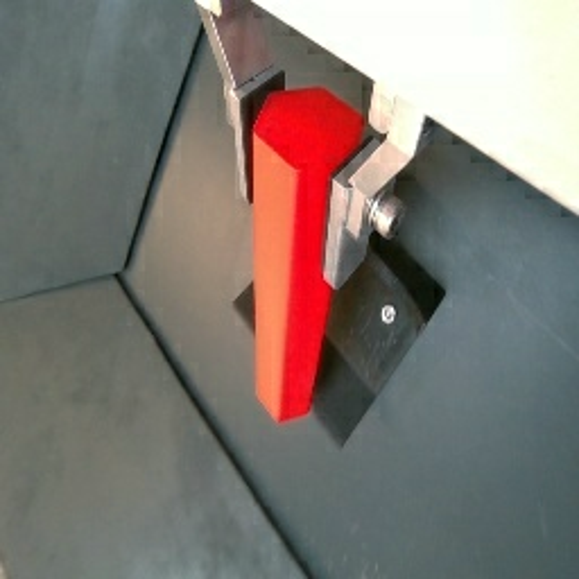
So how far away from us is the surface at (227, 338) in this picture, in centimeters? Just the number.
34.8
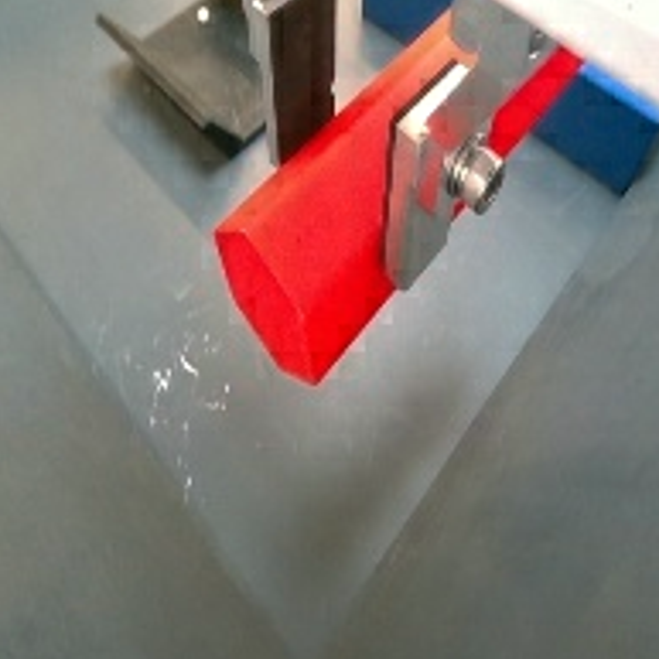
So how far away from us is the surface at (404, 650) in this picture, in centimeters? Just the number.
20.4
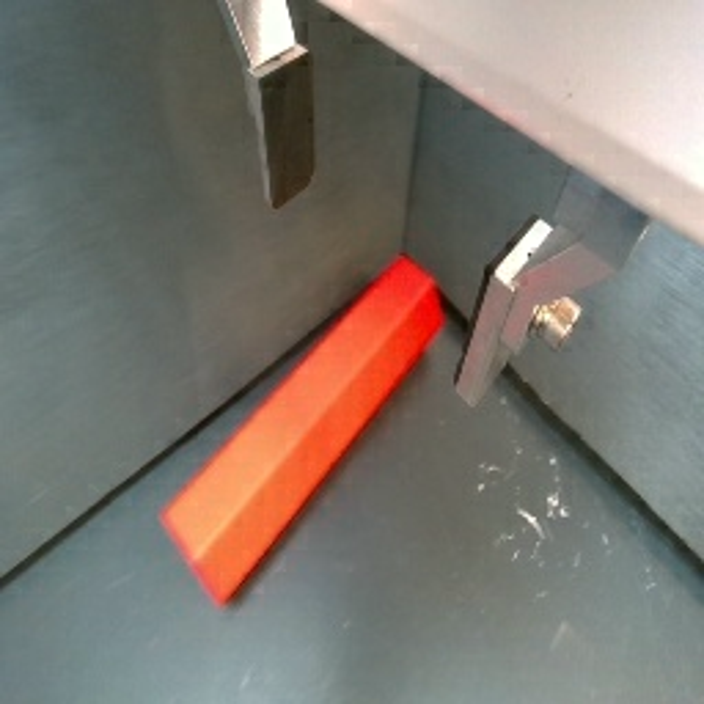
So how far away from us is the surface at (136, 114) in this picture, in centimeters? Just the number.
19.2
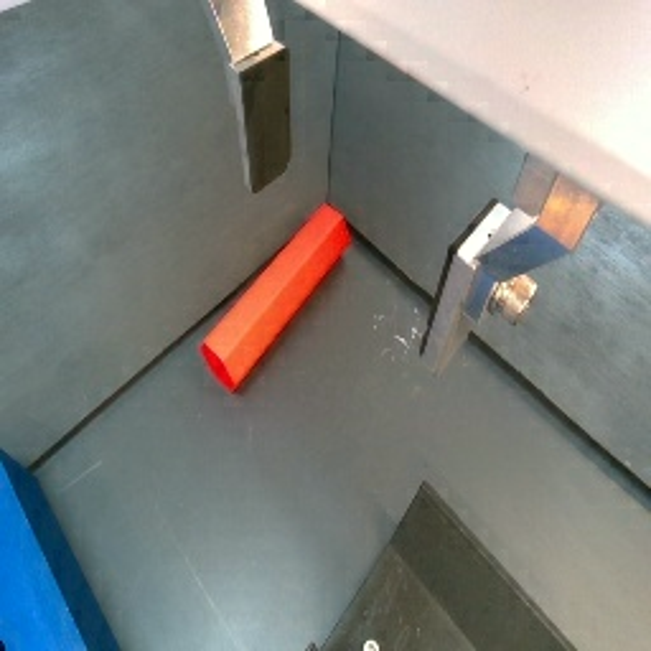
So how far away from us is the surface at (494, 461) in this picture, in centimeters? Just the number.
29.5
